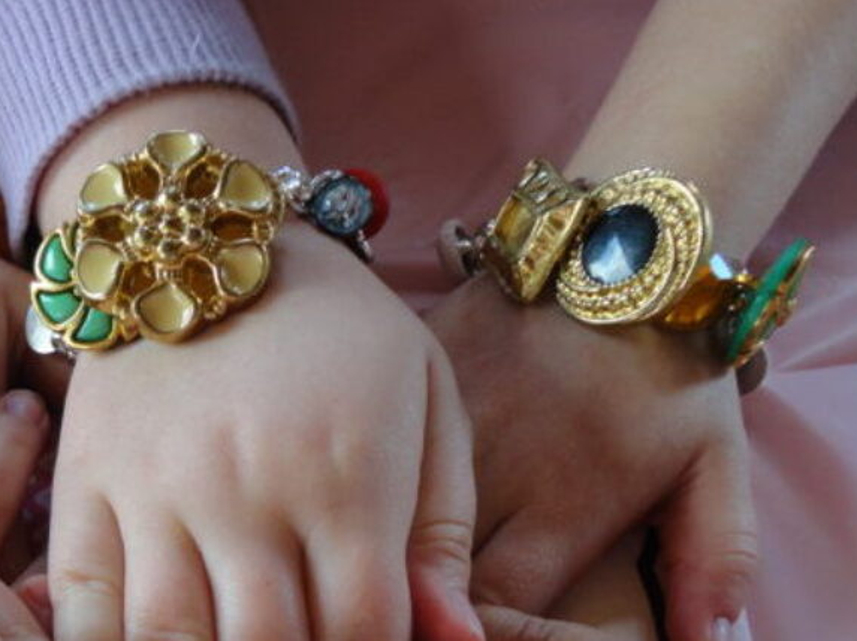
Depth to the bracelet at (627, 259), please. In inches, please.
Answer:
That's 13.0 inches.
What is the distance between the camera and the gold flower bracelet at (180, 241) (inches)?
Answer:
Maybe 12.3 inches.
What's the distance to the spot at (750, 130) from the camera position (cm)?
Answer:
I'd say 35.6 centimetres.
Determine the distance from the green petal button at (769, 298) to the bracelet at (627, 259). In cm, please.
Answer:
~2.5 centimetres
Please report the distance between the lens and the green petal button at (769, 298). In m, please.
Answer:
Approximately 0.324 metres.
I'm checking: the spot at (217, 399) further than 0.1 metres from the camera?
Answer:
yes
